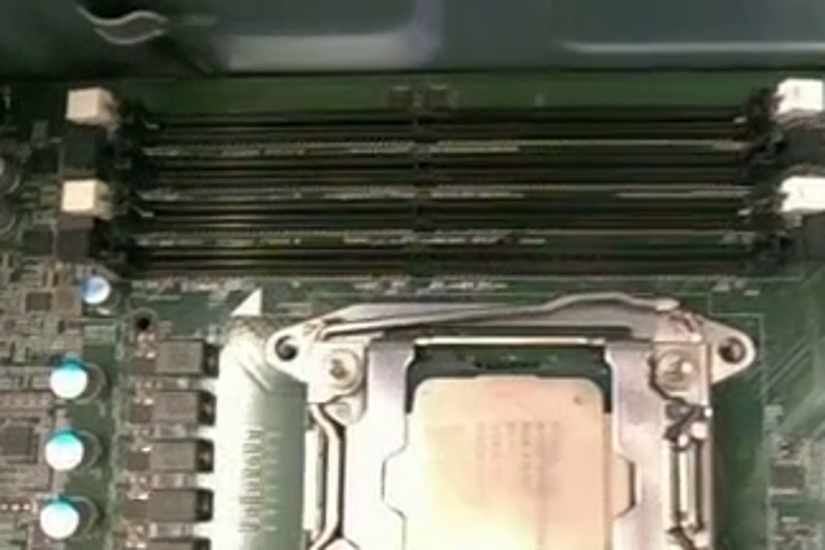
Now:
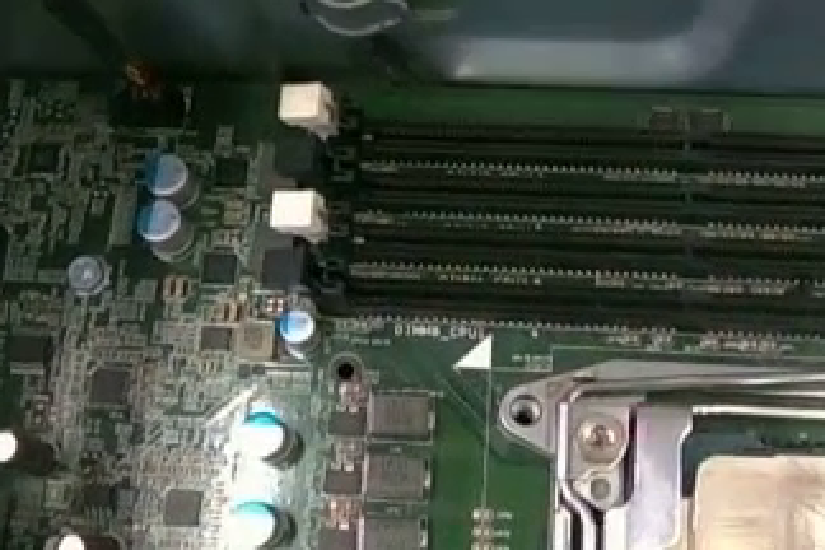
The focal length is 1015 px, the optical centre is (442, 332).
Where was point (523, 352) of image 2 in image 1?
[286, 300]
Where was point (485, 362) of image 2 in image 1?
[255, 310]
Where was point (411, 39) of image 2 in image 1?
[187, 40]
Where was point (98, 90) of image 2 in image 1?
out of view
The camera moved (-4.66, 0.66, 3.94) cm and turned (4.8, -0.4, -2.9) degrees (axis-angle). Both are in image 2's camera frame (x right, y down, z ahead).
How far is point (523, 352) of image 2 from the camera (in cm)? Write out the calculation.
Match in image 1: (286, 300)
Lens distortion: small
Corrected for the turn = (286, 300) rotated by (-4.8, 0.4, 2.9) degrees = (293, 377)
Shift in x = 293 − 523 = -230 px
Pixels from centre = 293 − 442 = -149 px
Depth = (focal length × move right − pixels from centre × move ahead) / shift = (1015 × (-4.66) − (-149) × 3.94) / (-230) = (-4729.9 − (-587.06)) / (-230) = -4142.84 / (-230) = 18.0 cm
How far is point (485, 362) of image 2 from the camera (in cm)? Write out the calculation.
Match in image 1: (255, 310)
Lens distortion: small
Corrected for the turn = (255, 310) rotated by (-4.8, 0.4, 2.9) degrees = (261, 386)
Shift in x = 261 − 485 = -224 px
Pixels from centre = 261 − 442 = -181 px
Depth = (focal length × move right − pixels from centre × move ahead) / shift = (1015 × (-4.66) − (-181) × 3.94) / (-224) = (-4729.9 − (-713.14)) / (-224) = -4016.76 / (-224) = 17.9 cm
